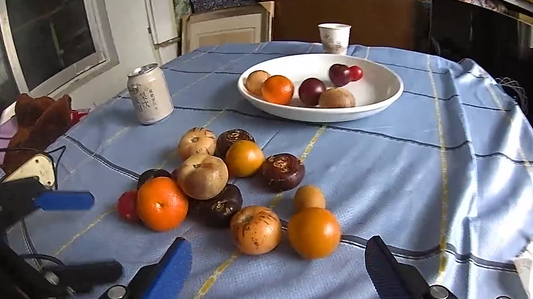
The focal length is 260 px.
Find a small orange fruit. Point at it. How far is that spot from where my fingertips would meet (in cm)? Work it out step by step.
Where the fingertips would meet: pixel (281, 242), depth: about 12.9 cm
Small orange fruit: pixel (276, 88), depth: about 34.3 cm
Forward = object depth - fingertip depth = 34.3 - 12.9 = 21.4 cm
Right of the fingertips: about -0.5 cm
Down from the fingertips: about -15.0 cm
Straight-line distance = sqrt(forward^2 + right^2 + down^2) = sqrt(21.4^2 + (-0.5)^2 + (-15.0)^2) = 26.1 cm
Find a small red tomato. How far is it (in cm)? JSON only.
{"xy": [126, 206], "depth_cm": 21.1}
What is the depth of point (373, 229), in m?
0.201
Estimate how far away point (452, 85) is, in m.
0.410
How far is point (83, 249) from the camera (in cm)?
19.1
